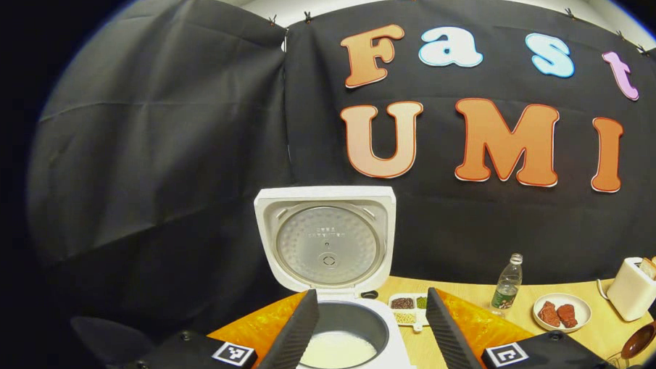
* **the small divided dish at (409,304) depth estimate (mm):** 566
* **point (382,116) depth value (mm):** 820
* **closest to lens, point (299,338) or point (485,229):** point (299,338)
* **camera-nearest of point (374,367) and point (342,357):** point (374,367)
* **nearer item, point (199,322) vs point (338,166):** point (199,322)
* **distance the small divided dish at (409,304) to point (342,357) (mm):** 322
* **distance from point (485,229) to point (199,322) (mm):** 1086
